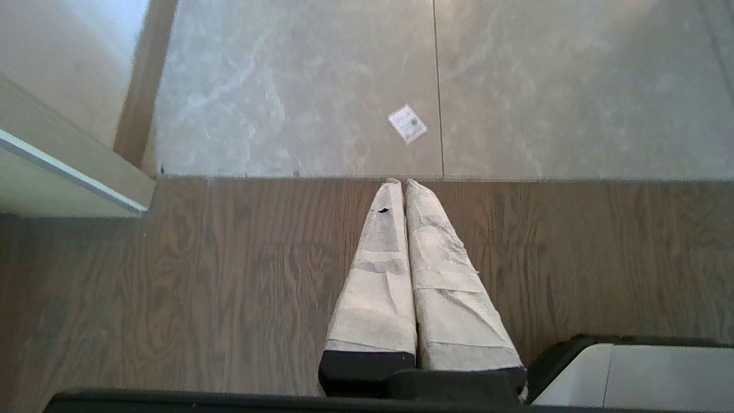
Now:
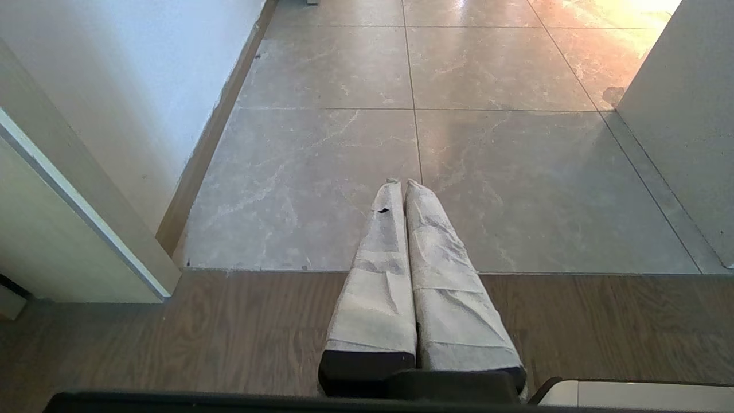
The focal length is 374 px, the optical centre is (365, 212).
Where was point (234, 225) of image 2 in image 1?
[210, 120]
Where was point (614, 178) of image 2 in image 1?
[681, 52]
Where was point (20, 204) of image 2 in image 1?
out of view
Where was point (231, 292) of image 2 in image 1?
[216, 203]
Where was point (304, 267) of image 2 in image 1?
[296, 173]
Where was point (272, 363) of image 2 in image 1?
[267, 282]
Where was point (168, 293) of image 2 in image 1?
[145, 207]
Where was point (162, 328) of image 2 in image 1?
[145, 245]
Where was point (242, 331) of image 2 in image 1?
[232, 247]
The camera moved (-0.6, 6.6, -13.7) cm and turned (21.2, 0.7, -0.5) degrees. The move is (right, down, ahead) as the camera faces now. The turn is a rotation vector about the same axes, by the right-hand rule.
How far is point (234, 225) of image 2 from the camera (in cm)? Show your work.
In image 1: (210, 120)
Lens distortion: small
Without the rotation = (210, 120) rotated by (-21.2, -0.7, 0.5) degrees = (208, 259)
Parallax in y = 259 - 225 = 34 px
Pixels from centre = 259 - 212 = 47 px
Depth = (focal length * move down - pixels from centre * move ahead) / parallax = (374 * 6.6 - 47 * (-13.7)) / 34 = (2468.4 - (-643.9)) / 34 = 3112.3 / 34 = 91.5 cm
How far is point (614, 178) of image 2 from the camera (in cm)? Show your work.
In image 1: (681, 52)
Lens distortion: small
Without the rotation = (681, 52) rotated by (-21.2, -0.7, 0.5) degrees = (650, 202)
Parallax in x = 650 - 614 = 36 px
Pixels from centre = 650 - 365 = 285 px
Depth = (focal length * move right - pixels from centre * move ahead) / parallax = (374 * (-0.6) - 285 * (-13.7)) / 36 = (-224.4 - (-3904.5)) / 36 = 3680.1 / 36 = 102.2 cm
